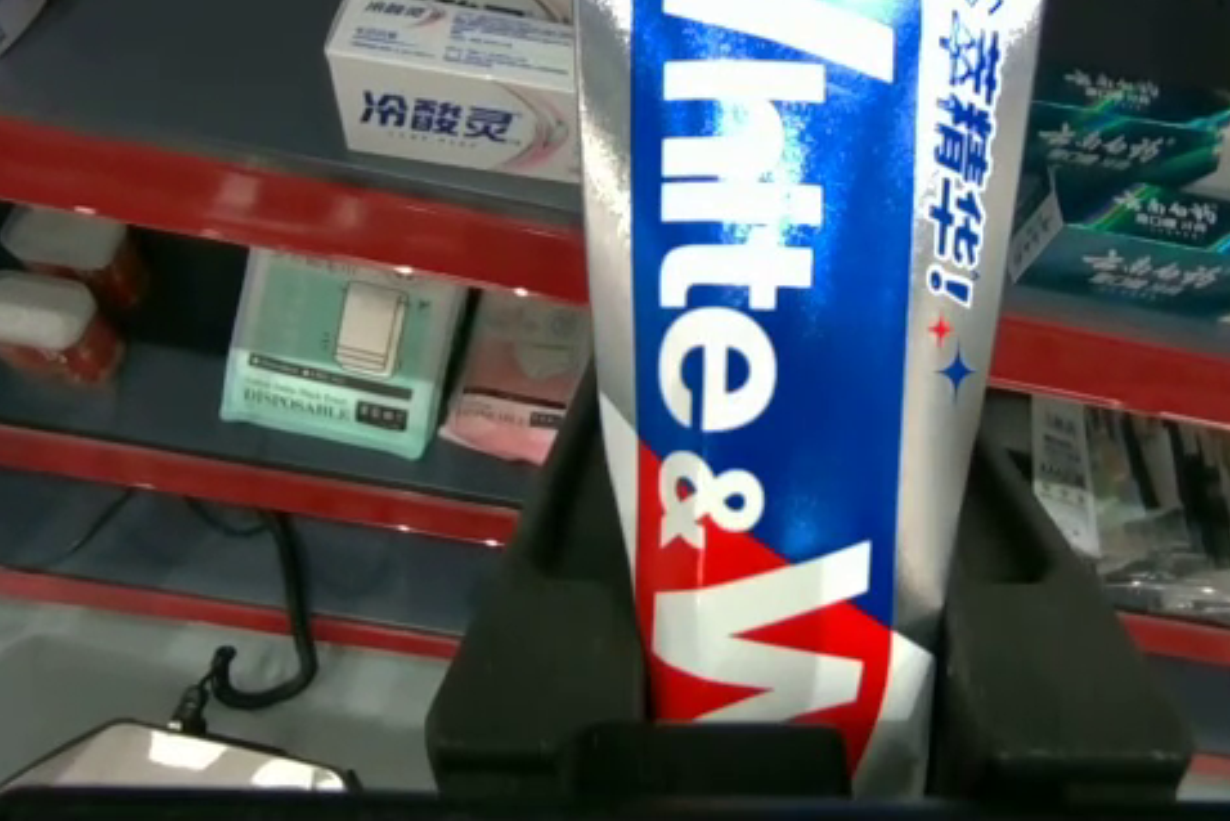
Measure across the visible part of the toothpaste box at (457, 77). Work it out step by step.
Actual size: about 6.8 cm
Opposite edges: (444, 164), (468, 11)
Size in pixels = sqrt((468 - 444)^2 + (164 - 11)^2) = 155 px
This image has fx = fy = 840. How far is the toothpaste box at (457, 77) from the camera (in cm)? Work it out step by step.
Distance from the camera = focal length * actual size / size in pixels = 840 * 6.8 / 155 = 36.9 cm
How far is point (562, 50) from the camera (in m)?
0.362
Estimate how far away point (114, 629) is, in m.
1.078
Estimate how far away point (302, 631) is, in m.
1.027
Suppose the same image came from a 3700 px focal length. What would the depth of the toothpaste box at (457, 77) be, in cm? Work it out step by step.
Distance from the camera = focal length * actual size / size in pixels = 3700 * 6.8 / 155 = 162.3 cm
